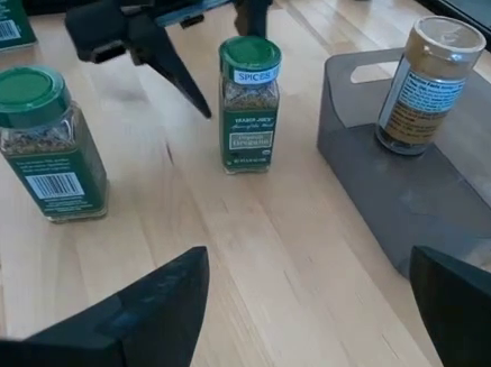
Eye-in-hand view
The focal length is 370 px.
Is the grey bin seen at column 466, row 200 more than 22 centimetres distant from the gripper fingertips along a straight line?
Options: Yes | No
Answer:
Yes
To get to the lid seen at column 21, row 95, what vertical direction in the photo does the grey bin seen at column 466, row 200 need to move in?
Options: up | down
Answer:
up
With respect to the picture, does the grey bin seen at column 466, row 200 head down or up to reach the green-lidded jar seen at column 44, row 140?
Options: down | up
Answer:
up
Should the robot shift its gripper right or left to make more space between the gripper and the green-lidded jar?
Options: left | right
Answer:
right
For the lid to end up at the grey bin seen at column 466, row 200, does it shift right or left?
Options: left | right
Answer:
right
